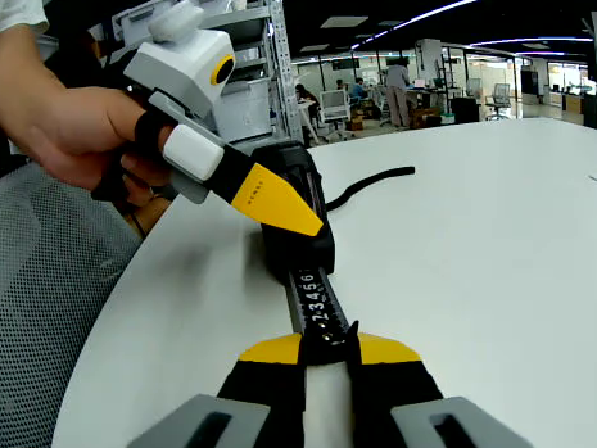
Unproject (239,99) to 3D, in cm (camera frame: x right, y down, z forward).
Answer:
(-26.7, -53.0, 106.7)

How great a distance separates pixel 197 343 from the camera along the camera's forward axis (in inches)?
5.71

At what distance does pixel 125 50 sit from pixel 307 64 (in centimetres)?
543.6

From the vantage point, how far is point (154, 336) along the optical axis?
153 millimetres

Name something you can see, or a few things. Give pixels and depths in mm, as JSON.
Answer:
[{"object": "case", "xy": [316, 253], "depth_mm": 166}, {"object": "blade", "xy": [315, 295], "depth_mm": 143}]

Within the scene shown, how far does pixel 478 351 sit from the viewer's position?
0.098 metres

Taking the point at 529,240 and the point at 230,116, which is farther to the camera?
the point at 230,116

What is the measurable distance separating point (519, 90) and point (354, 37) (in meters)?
3.994

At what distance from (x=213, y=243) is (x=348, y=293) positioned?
153mm

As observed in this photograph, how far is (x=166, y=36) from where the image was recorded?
0.143m

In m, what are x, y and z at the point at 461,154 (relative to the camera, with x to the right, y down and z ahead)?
(0.254, -0.107, 0.360)

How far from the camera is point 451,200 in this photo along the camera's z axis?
0.774 ft

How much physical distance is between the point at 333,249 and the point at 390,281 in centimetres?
4.2

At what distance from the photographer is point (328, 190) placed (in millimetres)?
324

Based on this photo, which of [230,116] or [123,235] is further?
[230,116]

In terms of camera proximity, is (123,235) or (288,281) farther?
(123,235)

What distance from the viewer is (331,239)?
170mm

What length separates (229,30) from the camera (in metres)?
0.873
